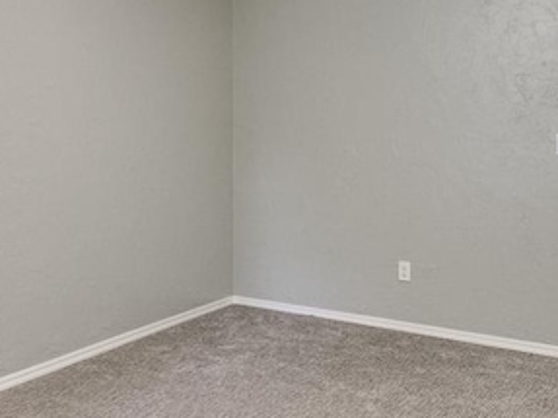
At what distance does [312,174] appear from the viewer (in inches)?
167

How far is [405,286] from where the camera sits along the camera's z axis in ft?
13.1

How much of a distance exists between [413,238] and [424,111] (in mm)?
734

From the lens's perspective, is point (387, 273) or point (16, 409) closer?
point (16, 409)

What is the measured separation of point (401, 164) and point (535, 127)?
772mm

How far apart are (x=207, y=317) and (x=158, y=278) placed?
458 mm

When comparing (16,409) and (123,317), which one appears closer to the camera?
(16,409)

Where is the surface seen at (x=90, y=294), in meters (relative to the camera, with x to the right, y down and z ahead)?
(-0.98, 0.43, 3.50)

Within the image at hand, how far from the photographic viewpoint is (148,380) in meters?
3.19

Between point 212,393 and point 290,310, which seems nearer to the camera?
point 212,393

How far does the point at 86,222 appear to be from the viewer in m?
3.45

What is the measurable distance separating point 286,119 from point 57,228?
1670 millimetres

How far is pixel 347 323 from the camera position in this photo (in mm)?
4124

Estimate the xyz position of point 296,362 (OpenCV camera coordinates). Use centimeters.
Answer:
(9, 76, 344)

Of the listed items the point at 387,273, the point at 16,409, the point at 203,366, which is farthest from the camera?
the point at 387,273

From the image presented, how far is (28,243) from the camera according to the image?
124 inches

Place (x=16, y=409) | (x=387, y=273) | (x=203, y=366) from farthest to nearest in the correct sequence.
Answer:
1. (x=387, y=273)
2. (x=203, y=366)
3. (x=16, y=409)

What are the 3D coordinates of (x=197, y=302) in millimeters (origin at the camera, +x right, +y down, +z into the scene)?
(-516, 577, 4290)

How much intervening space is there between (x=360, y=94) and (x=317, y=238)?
0.94 metres

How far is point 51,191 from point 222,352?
1.21m

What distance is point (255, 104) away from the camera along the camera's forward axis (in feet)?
14.5

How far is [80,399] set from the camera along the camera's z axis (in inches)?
116

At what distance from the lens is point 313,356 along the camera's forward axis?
353 cm
